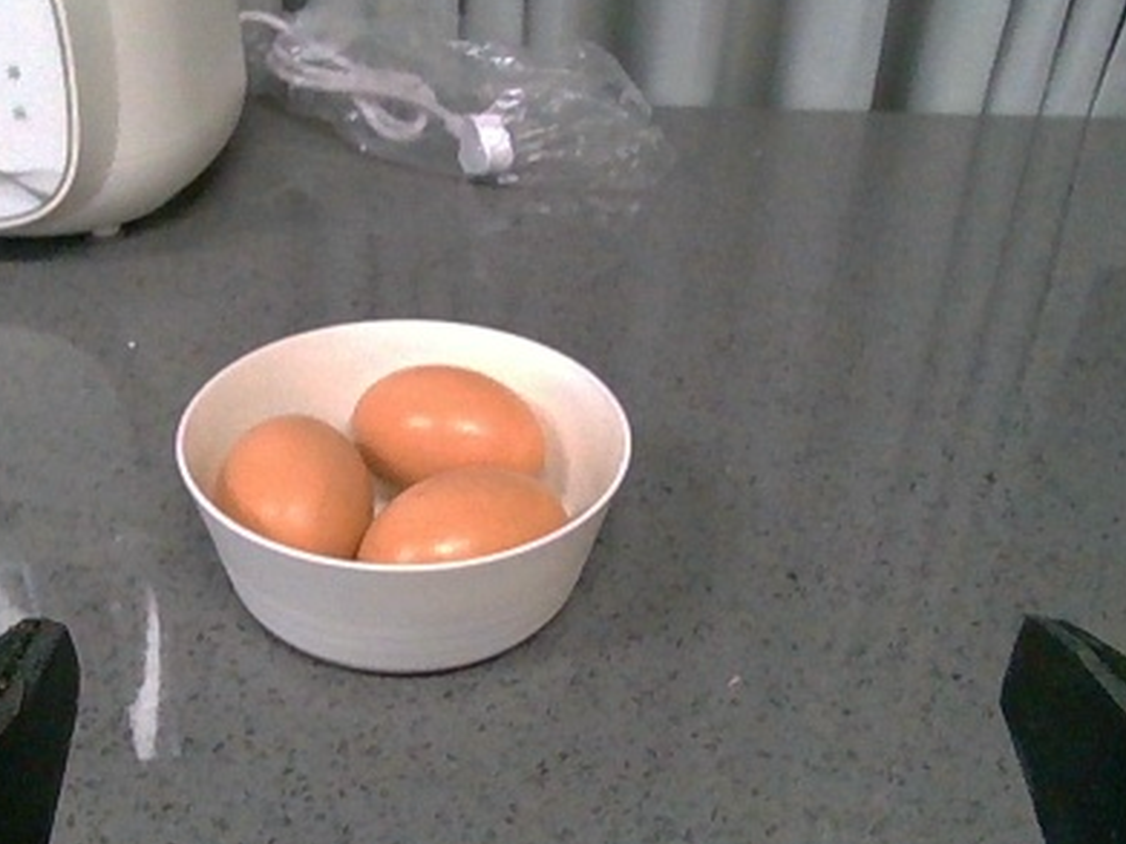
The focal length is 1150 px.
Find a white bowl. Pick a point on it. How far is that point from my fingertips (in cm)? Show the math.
Where the fingertips would meet: at (515, 652), depth ≈ 10.0 cm
White bowl: at (375, 617), depth ≈ 26.8 cm
Forward = object depth − fingertip depth = 26.8 − 10.0 = 16.8 cm
Right of the fingertips ≈ -2.0 cm
Down from the fingertips ≈ 3.0 cm
Straight-line distance = √(forward² + right² + down²) = √(16.8² + (-2.0)² + 3.0²) = 17.2 cm
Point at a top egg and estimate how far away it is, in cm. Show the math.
Location: (427, 422)
Edge pixels: (352, 430), (532, 414)
Span in pixels = √((532 − 352)² + (430 − 414)²) = 181 px
Real span ≈ 5.3 cm
Distance = focal length × real span ÷ span in pixels = 1150 × 5.3 ÷ 181 = 33.7 cm
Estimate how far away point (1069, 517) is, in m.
0.349
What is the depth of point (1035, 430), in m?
0.393
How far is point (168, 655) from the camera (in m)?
0.297
